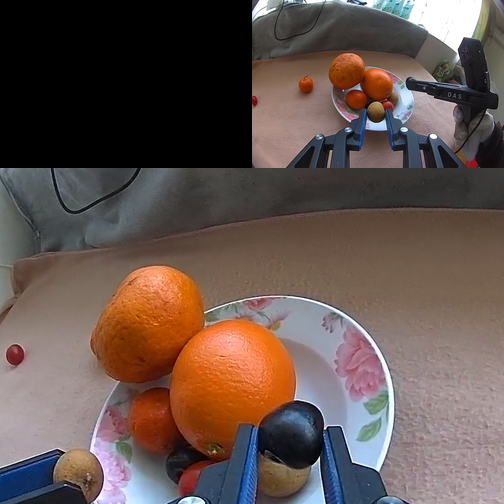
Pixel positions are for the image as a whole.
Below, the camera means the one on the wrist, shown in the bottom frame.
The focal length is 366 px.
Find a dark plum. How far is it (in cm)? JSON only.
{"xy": [290, 433], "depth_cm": 11.2}
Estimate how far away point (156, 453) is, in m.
0.20
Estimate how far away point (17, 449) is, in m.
0.26
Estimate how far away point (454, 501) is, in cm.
14.7
